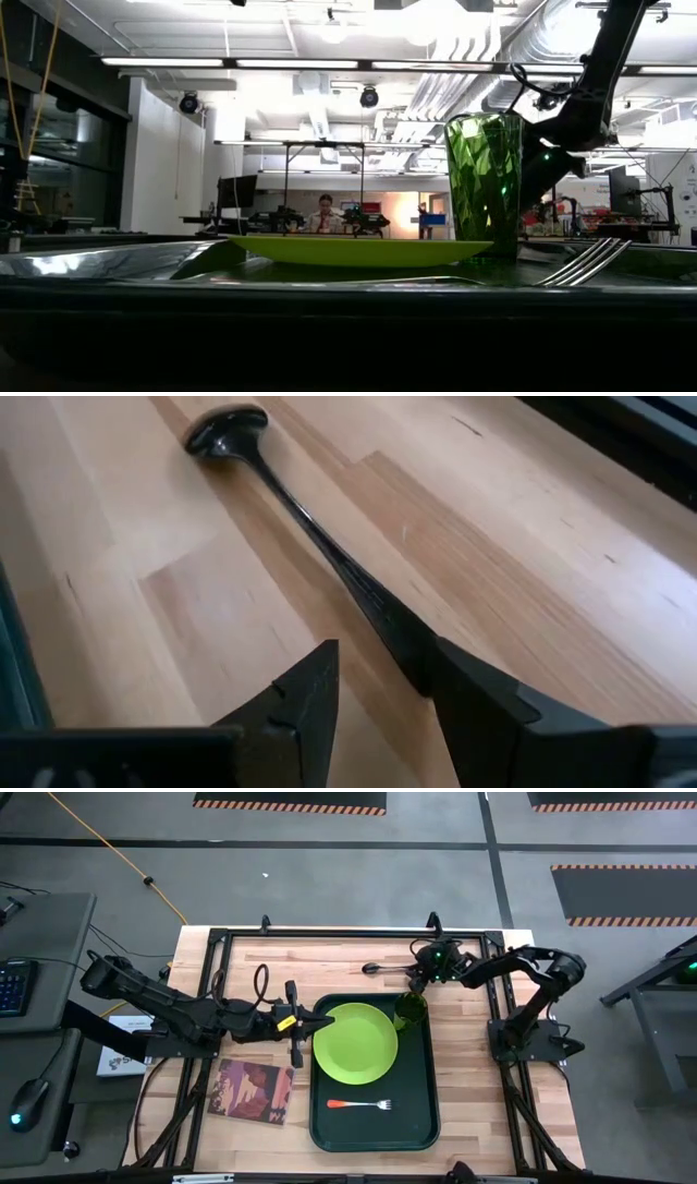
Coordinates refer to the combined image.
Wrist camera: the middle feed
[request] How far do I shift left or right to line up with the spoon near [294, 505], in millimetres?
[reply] left 33 millimeters
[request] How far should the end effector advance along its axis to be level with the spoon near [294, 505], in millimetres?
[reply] 39 millimeters
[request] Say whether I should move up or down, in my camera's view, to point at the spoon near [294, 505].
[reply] up
